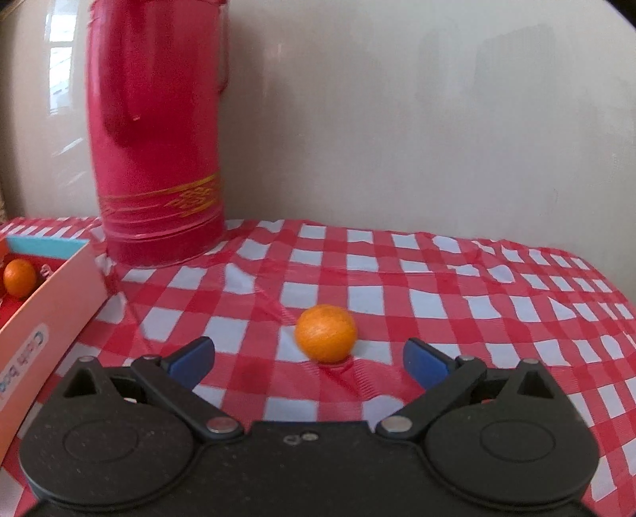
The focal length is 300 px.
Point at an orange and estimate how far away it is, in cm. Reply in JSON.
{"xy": [325, 333], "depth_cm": 17.0}
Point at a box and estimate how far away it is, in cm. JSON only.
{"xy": [64, 313], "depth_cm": 16.2}
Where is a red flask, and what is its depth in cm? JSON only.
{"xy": [153, 60], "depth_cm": 17.0}
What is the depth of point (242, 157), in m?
0.353
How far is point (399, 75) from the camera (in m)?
0.284
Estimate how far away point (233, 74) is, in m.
0.298
